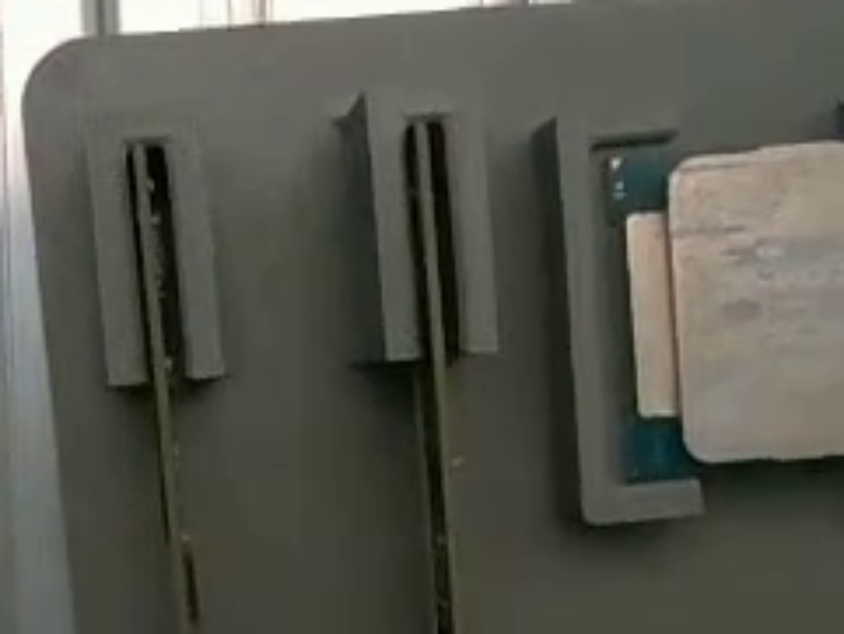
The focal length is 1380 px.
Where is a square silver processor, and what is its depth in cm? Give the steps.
Location: (800, 278)
Edges: (790, 144), (810, 458)
Span in the image = sqrt((810 - 790)^2 + (458 - 144)^2) = 315 px
Real span: about 4.4 cm
Depth = focal length * real span / span in the image = 1380 * 4.4 / 315 = 19.3 cm
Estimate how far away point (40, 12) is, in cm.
20.4
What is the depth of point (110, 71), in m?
0.198
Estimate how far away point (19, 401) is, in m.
0.208
